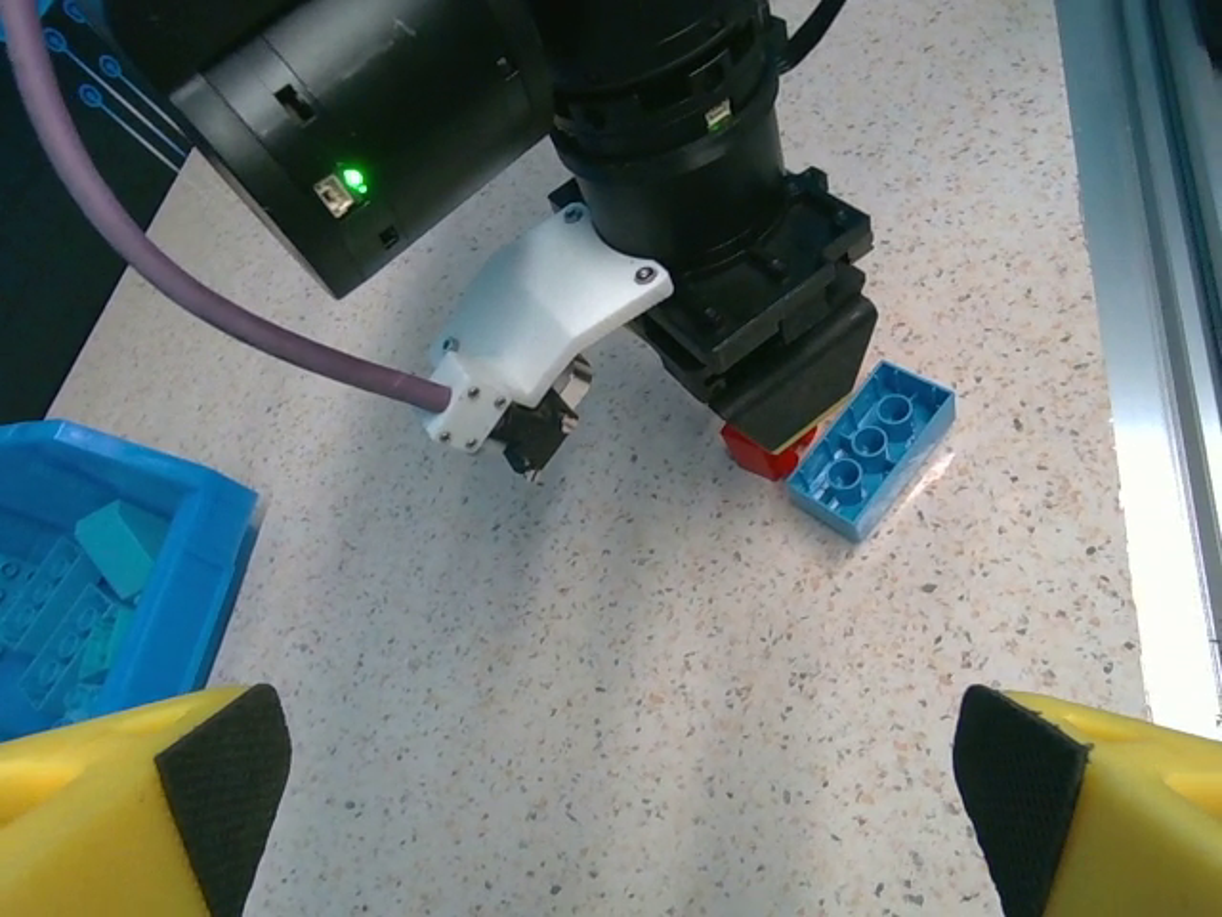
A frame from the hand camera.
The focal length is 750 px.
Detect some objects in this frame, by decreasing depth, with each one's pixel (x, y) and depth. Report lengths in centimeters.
1. blue toy brick: [16, 574]; 47.2 cm
2. blue toy brick: [125, 541]; 40.3 cm
3. teal toy brick: [92, 667]; 38.6 cm
4. blue plastic bin: [52, 474]; 38.4 cm
5. blue toy brick: [862, 465]; 27.8 cm

